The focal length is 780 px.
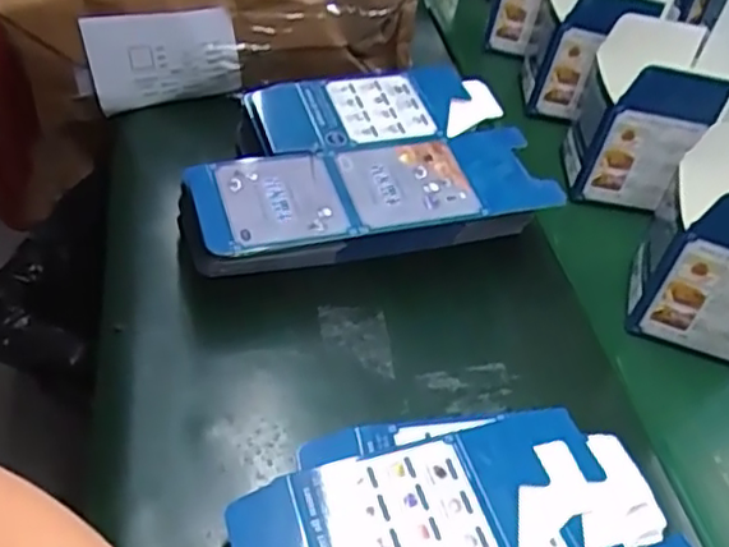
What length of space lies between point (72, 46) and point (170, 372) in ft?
1.00

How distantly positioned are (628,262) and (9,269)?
0.58 m

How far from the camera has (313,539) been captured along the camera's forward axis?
0.37 metres

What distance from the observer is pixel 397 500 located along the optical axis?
1.271ft

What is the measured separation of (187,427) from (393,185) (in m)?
0.20

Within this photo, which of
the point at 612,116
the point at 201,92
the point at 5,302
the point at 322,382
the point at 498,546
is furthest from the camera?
the point at 5,302

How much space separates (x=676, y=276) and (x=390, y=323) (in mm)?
181

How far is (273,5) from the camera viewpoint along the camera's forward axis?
0.58 meters

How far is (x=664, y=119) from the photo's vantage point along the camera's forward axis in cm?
56.0

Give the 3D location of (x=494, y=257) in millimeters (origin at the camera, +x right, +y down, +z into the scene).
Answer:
(93, -11, 558)

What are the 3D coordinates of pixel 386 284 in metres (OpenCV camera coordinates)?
(0.015, 0.007, 0.525)

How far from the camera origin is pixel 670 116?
56.1cm

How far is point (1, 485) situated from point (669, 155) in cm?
49.0

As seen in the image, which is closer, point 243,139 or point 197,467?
point 197,467

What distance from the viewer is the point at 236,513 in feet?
1.25

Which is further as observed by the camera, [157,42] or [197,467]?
[157,42]

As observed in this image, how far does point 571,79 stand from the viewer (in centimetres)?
66.8

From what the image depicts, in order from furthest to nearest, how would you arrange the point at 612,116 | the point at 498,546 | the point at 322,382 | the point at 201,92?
1. the point at 201,92
2. the point at 612,116
3. the point at 322,382
4. the point at 498,546

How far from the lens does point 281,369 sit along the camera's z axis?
0.47m

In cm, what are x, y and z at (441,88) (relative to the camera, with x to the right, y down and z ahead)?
(5.7, -13.8, 58.5)

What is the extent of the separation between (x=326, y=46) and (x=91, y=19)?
17.7cm

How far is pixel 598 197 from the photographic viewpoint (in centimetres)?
61.2

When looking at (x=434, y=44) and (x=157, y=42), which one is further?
(x=434, y=44)
